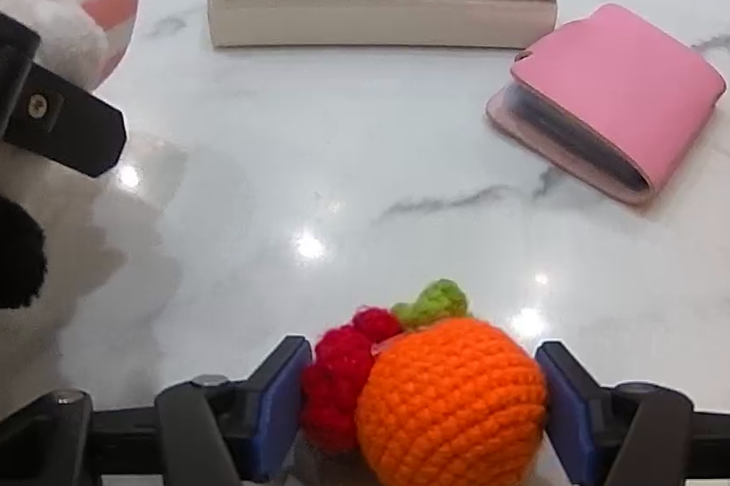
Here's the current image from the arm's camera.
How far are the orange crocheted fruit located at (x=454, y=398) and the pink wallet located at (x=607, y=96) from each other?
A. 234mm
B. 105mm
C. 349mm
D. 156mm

D.

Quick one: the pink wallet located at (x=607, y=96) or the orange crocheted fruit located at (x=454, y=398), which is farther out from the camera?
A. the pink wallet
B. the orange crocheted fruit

A.

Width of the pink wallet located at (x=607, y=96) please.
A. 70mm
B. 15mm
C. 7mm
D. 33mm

A.

